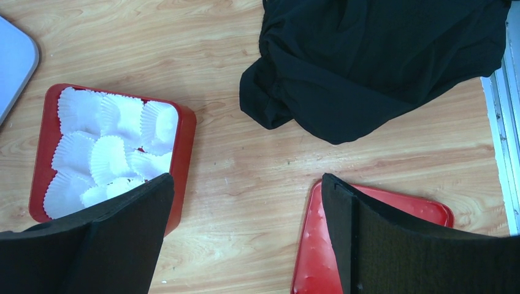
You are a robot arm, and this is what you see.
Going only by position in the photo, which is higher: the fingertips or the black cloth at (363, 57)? The black cloth at (363, 57)
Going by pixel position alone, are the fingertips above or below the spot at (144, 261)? Above
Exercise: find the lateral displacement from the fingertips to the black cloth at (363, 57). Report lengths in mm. 133 millimetres to the right
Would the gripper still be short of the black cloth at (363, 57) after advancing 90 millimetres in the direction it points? Yes
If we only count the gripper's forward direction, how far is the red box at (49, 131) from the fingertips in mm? 160 millimetres
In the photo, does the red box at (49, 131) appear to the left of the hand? Yes
